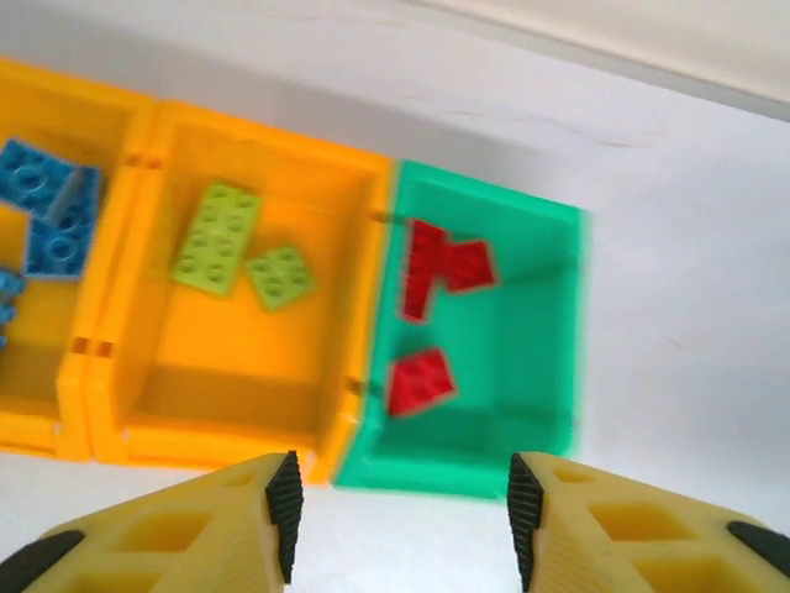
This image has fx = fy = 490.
Estimate how much forward motion is left before the fingertips draw even with the green brick near 215,243. (Unit: inches)
Answer: 7.8 inches
How far is it from the fingertips to the light blue hollow plastic brick near 40,184? (Unit: inches)
Answer: 9.9 inches
Whether the green brick near 215,243 is to the gripper's right.
Answer: no
